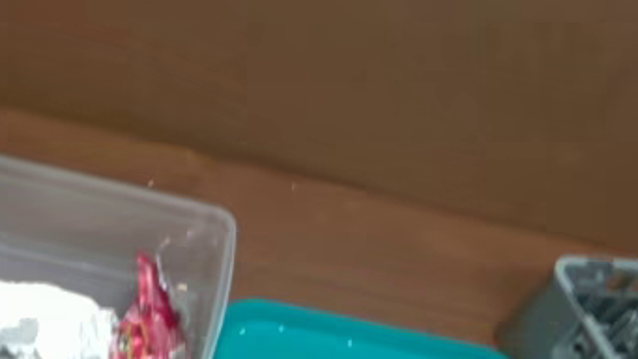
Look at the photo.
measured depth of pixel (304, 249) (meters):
0.646
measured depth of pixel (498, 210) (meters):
0.762
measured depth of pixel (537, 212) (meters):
0.761
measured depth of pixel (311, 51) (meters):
0.656
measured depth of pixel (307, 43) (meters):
0.650
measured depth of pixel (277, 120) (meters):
0.705
